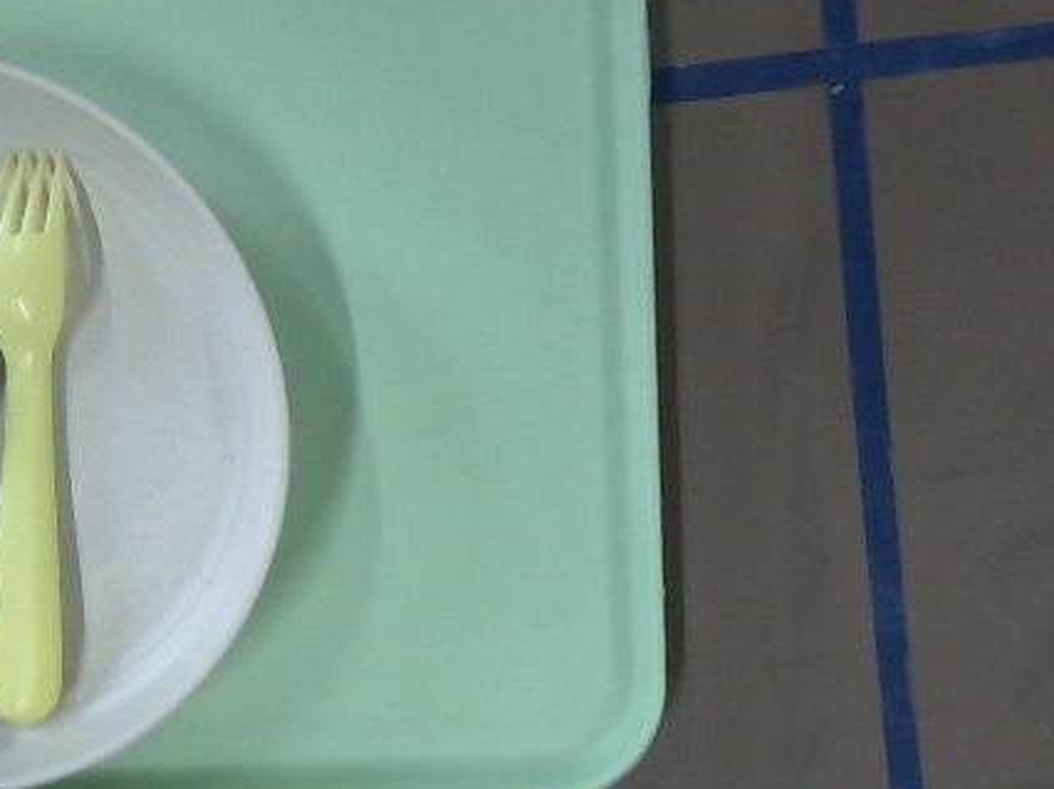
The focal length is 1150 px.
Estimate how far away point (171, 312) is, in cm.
32.5
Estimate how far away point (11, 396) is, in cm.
32.2
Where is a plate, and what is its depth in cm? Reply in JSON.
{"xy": [171, 448], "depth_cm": 33.0}
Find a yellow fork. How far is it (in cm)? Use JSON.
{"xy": [18, 255], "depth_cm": 31.3}
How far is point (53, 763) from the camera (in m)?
0.331
